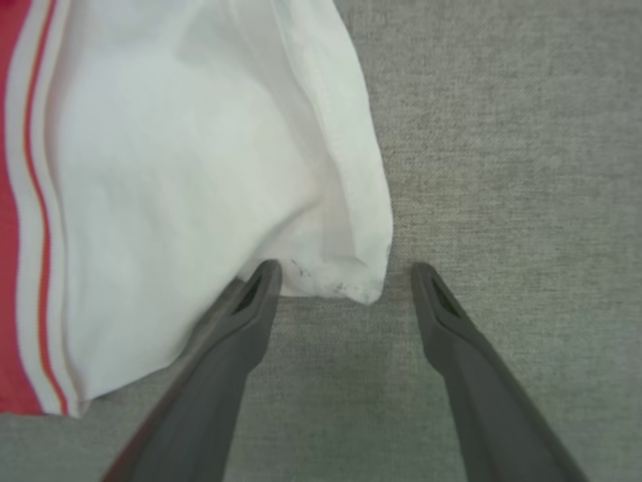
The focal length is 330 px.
Does point [360, 57] sit beyond the 8 inches mark from the camera?
1. No
2. Yes
1
Find the distance between point [172, 259] and the camera.
1. 3.8 inches
2. 5.7 inches
1
Of point [362, 108] and point [248, 433], which is a longer way from the camera?
1. point [362, 108]
2. point [248, 433]
2
Estimate the camera's range to point [556, 163].
1. 0.8 inches
2. 3.7 inches
3. 1.7 inches
4. 7.9 inches
2
Point [362, 108] and point [360, 57]: distance?
0.8 inches
Estimate how far from the lens point [408, 422] is.
1. 4.1 inches
2. 6.2 inches
3. 2.7 inches
4. 9.2 inches
1
From where this photo was taken, how far away is point [293, 434]?
1. 2.2 inches
2. 4.2 inches
3. 1.1 inches
2
